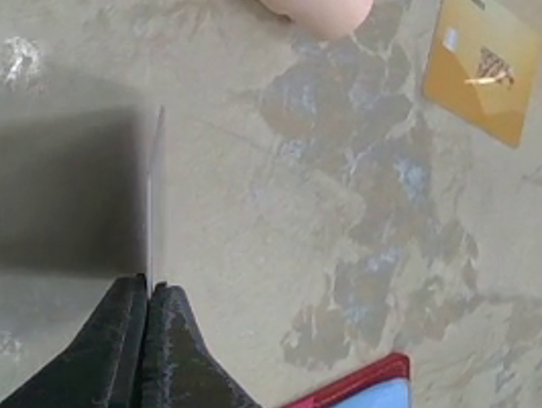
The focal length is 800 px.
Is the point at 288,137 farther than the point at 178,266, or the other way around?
the point at 288,137

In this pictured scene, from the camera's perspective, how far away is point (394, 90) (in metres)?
0.30

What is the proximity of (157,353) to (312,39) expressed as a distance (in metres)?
0.18

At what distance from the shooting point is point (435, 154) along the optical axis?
0.33 meters

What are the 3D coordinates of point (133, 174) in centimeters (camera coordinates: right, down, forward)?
(-3.8, -0.8, 21.7)

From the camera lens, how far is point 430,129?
32.2 cm

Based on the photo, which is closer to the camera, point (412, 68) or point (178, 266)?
point (178, 266)

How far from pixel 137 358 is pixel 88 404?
1.7cm

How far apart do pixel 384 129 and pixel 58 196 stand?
0.458ft

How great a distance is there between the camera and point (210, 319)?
247 mm

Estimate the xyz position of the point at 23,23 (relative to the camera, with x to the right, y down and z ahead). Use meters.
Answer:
(-0.060, -0.044, 0.186)

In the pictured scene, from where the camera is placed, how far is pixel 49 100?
19.5cm

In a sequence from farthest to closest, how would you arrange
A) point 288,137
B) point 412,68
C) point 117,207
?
point 412,68 → point 288,137 → point 117,207

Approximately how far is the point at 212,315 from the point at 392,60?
4.68 inches

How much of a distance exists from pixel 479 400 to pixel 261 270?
0.17 meters

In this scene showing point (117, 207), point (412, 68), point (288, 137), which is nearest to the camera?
point (117, 207)

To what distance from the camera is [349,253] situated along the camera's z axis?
294 mm

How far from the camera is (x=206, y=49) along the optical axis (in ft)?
0.76

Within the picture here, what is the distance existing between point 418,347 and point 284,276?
0.310 feet

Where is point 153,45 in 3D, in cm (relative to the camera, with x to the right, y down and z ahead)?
(-3.3, -4.4, 21.6)

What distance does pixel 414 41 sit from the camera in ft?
1.00

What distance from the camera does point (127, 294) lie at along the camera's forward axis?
5.15 inches
